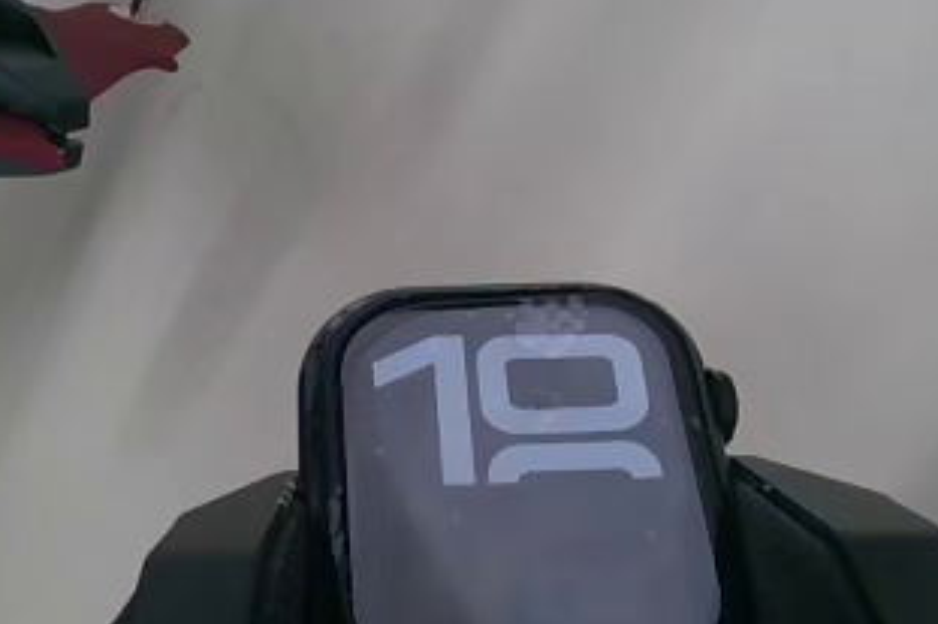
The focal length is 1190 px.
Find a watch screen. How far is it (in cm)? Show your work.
Pixel: (526, 510)
Opposite edges: (344, 499), (702, 474)
Size in pixels = √((702 - 344)² + (499 - 474)²) = 359 px
True size ≈ 2.8 cm
Depth = focal length × true size / size in pixels = 1190 × 2.8 / 359 = 9.3 cm
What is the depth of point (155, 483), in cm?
23.1
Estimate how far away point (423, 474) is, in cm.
9.4
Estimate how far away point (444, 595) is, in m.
0.088
